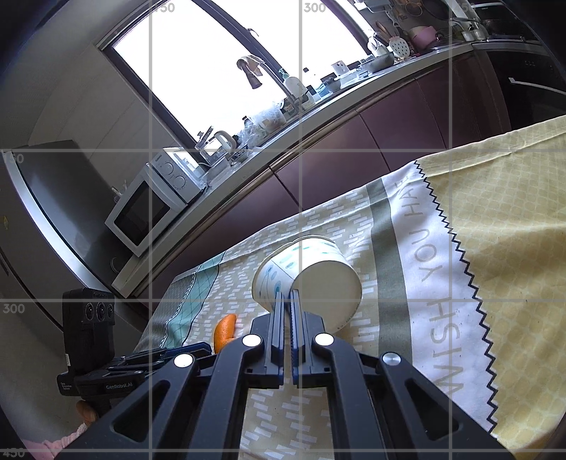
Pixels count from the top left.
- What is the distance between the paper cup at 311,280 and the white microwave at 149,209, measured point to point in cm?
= 86.3
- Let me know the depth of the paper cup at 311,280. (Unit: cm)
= 12.8
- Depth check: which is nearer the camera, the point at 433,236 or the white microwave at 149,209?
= point at 433,236
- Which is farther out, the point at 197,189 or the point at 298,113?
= point at 298,113
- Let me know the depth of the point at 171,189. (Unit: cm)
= 74.2
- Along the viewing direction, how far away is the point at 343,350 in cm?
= 7.2
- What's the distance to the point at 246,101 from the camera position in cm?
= 103.5
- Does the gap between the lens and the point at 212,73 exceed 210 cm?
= nope
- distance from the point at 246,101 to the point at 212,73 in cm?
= 29.3
